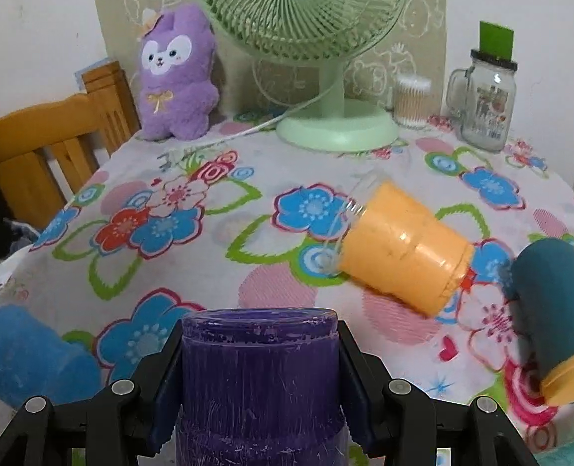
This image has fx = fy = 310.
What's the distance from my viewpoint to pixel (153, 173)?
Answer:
Roughly 14.2in.
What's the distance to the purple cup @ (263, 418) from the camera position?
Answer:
Roughly 2.7in.
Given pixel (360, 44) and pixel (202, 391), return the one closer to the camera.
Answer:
Pixel (202, 391).
